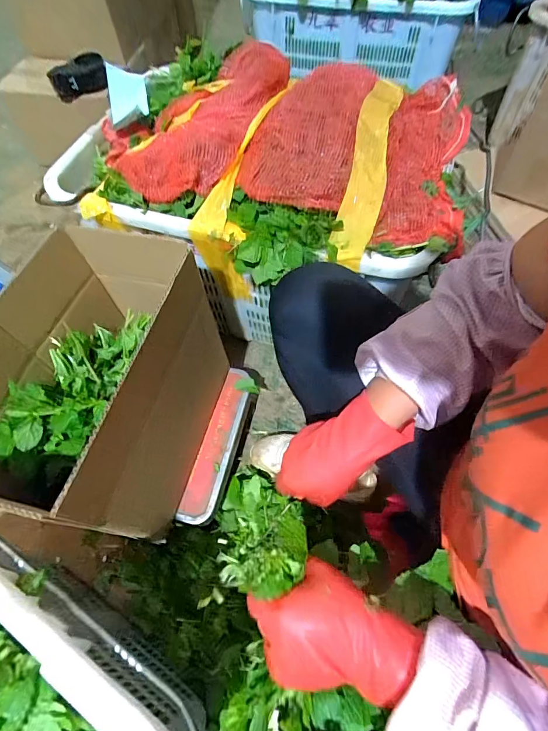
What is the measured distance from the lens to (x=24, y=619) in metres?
0.337

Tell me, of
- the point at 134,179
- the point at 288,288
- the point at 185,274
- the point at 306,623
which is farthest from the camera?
the point at 134,179

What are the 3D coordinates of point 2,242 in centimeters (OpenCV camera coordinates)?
(-74.1, -33.5, 102.8)

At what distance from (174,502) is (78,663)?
293 mm

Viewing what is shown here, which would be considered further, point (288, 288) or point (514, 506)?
point (288, 288)

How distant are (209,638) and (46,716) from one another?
25.7 cm

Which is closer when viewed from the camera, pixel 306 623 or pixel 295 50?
pixel 306 623

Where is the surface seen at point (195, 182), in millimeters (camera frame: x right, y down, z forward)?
(-117, -272, 561)

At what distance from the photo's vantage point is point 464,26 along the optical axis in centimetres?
106.1

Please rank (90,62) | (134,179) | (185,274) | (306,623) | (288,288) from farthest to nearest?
(90,62), (134,179), (185,274), (288,288), (306,623)

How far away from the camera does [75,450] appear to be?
0.458m

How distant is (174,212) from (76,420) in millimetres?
343

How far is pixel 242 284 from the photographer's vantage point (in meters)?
0.658

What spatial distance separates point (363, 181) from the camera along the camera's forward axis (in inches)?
21.37

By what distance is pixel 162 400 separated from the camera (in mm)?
606

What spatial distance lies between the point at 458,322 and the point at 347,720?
0.337m

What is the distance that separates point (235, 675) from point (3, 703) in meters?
0.300

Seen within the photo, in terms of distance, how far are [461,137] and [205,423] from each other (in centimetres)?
67.1

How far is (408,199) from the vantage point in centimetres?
57.5

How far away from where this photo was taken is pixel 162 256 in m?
0.506

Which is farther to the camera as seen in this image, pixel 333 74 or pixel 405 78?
pixel 405 78

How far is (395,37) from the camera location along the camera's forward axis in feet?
3.408

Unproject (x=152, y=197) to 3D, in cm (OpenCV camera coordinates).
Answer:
(-19.0, -26.3, 59.1)
